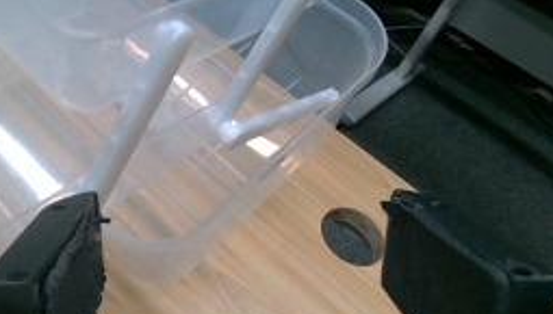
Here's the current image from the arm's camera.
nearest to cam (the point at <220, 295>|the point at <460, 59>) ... point at <220, 295>
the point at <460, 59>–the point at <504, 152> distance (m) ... 0.47
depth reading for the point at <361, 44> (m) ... 0.28
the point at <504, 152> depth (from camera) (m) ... 1.68
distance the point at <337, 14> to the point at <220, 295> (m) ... 0.18
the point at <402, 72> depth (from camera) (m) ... 1.71
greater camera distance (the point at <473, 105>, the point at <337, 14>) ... point at <473, 105>
